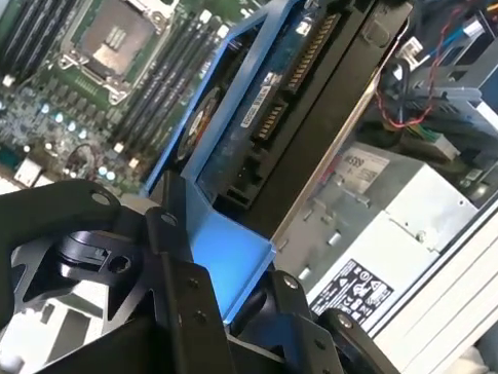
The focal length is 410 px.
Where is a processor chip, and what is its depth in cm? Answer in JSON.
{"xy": [117, 34], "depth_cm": 37.7}
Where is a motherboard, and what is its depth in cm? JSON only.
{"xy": [85, 80], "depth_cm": 39.0}
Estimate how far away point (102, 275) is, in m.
0.108
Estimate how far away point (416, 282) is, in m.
0.320
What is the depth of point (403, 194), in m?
0.296
